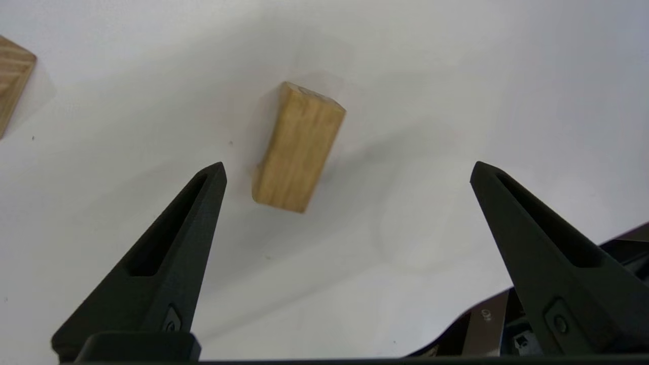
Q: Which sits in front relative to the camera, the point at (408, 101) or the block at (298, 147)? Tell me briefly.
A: I'd say the block at (298, 147).
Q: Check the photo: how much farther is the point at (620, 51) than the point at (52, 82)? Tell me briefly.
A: Just about 2.5 inches.
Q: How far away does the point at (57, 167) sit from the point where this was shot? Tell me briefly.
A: About 6.6 inches from the camera.
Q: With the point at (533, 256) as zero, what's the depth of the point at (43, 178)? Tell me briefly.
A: Roughly 3.2 inches.
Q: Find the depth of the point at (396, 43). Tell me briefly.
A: It's roughly 7.0 inches from the lens.
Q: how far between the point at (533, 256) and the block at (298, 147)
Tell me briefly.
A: Straight line: 4.2 inches.
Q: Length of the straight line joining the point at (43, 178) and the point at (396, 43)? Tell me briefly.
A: Close to 7.9 inches.
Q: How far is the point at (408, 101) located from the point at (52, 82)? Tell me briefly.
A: About 7.1 inches.
